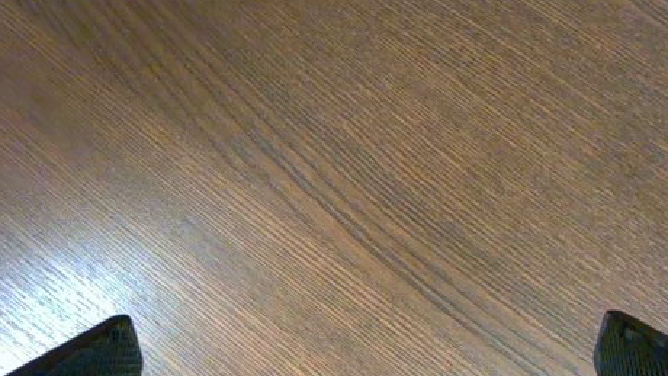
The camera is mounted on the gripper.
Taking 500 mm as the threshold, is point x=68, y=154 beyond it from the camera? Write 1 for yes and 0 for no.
0

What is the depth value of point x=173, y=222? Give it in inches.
9.8 in.

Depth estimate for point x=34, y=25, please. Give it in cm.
26.5 cm.

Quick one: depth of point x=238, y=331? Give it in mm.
241 mm.

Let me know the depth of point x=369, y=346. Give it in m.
0.227 m.

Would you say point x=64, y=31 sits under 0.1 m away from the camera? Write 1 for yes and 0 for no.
0

